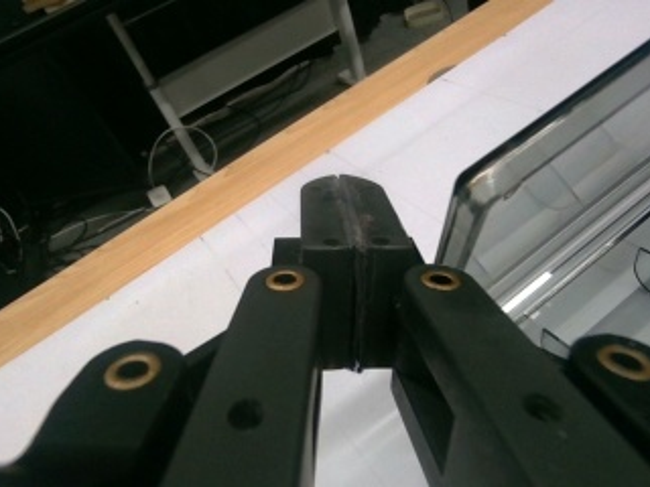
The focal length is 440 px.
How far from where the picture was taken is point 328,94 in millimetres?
1861

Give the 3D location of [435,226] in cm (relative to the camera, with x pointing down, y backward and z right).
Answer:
(-1.1, -27.0, 6.7)

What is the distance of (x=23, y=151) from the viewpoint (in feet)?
4.832

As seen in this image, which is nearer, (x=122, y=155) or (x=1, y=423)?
(x=1, y=423)

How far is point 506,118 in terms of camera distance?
31.9cm

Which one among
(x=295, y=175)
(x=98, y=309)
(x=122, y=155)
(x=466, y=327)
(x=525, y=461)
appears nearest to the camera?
(x=525, y=461)

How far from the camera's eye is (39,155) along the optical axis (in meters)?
1.480

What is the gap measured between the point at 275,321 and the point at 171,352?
0.63 inches

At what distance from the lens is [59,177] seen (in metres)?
1.545

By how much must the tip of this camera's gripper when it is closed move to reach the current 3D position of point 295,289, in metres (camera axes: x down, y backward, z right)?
(0.013, 0.029, -0.008)

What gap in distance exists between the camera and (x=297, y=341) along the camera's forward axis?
6.5 cm

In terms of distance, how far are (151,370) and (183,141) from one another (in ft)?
5.301

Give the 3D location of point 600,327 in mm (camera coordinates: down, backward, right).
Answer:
(37, -197, 122)

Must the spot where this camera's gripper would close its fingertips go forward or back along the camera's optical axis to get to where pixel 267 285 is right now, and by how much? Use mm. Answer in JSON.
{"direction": "back", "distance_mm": 29}

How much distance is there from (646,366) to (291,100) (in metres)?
1.972

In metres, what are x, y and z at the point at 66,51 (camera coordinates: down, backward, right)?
(-0.566, -1.275, -0.763)

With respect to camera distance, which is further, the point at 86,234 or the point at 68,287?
the point at 86,234

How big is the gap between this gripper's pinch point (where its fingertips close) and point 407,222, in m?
0.178

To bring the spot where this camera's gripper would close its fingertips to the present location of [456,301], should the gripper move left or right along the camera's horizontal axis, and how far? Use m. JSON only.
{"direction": "right", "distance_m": 0.020}

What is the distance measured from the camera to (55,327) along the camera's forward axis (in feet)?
1.104

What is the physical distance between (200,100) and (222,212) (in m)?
1.345

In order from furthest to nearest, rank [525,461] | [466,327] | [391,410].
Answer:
[391,410]
[466,327]
[525,461]

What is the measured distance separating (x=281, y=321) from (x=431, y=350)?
0.024m

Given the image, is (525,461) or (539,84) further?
(539,84)

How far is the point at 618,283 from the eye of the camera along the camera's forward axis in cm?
20.2

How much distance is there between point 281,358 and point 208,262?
0.845 feet

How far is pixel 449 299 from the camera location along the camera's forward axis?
7.5 cm
